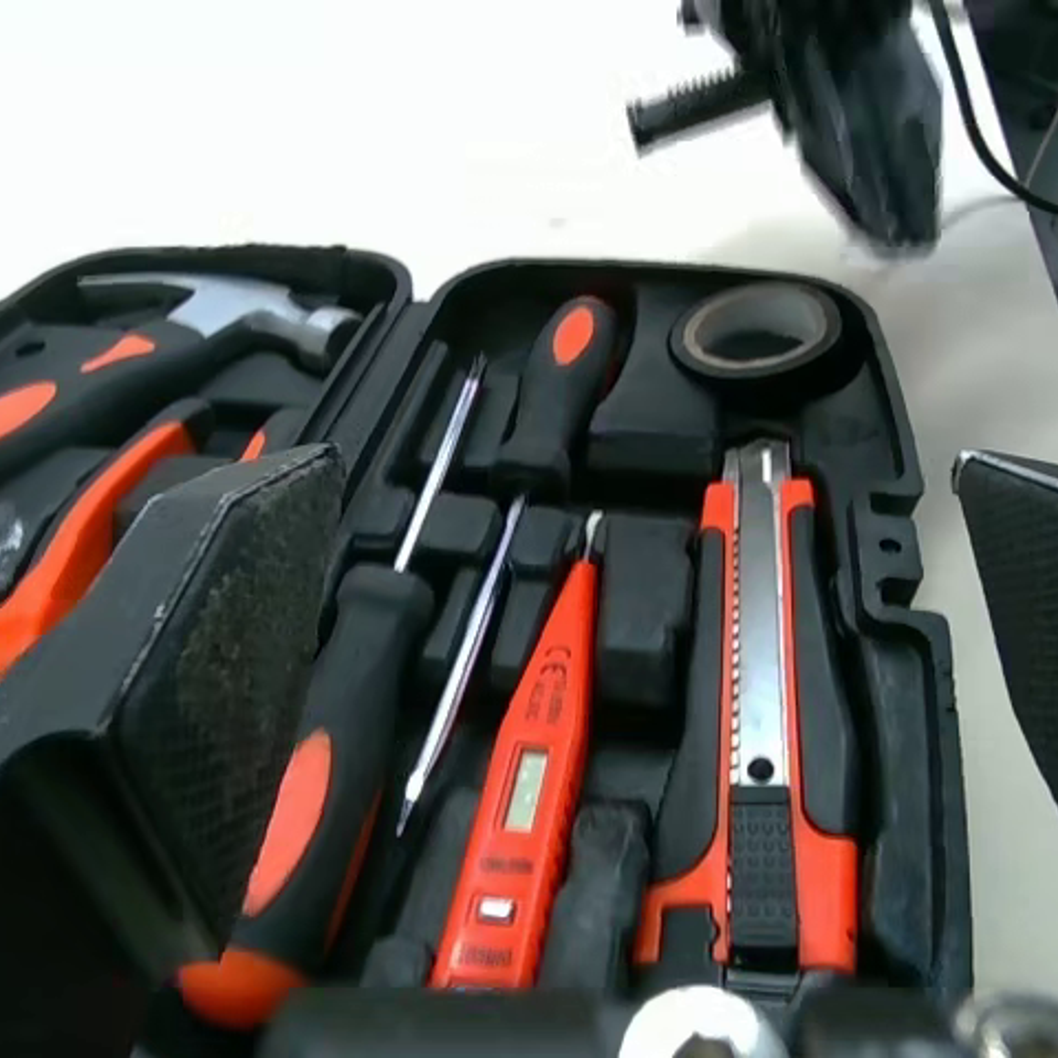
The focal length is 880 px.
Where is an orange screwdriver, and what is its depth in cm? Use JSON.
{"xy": [490, 948], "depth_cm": 14.3}
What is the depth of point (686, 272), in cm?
26.7
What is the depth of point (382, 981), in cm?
14.3
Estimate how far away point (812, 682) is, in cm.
17.4
